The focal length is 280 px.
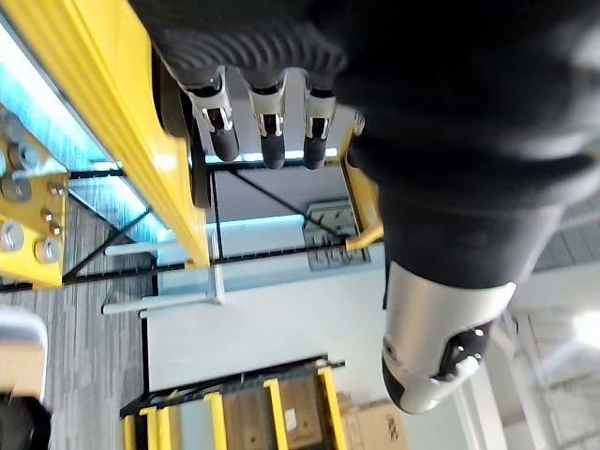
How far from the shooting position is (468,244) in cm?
6.9

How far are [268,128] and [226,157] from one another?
0.035 m

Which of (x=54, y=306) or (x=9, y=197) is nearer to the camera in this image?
(x=9, y=197)

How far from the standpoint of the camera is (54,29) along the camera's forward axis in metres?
0.214

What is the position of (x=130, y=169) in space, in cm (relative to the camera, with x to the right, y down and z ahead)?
(-23.3, -8.4, 37.4)

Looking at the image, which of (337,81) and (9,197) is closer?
(337,81)

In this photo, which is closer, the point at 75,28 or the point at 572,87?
the point at 572,87

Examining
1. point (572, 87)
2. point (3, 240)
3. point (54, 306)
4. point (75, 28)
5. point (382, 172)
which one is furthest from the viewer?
point (54, 306)

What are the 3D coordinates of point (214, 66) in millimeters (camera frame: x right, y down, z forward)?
(-27, -48, 82)

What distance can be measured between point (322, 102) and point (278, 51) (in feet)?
0.306

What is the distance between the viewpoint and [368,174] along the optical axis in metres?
0.071

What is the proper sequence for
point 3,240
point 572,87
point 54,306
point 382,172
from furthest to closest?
point 54,306
point 3,240
point 382,172
point 572,87

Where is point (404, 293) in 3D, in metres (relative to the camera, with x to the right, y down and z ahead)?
(0.035, 0.022, 0.101)

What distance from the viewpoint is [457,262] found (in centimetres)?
7.4

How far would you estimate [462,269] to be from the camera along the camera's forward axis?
0.075m

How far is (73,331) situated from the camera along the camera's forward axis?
4.573ft

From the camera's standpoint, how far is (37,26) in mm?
214

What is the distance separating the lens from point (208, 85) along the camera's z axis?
4.51 inches

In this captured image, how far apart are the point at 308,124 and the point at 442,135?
0.430 feet

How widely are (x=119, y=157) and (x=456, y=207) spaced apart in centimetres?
40.5

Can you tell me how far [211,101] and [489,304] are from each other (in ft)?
0.440

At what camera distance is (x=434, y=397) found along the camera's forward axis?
0.167m

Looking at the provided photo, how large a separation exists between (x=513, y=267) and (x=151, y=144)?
40.2cm
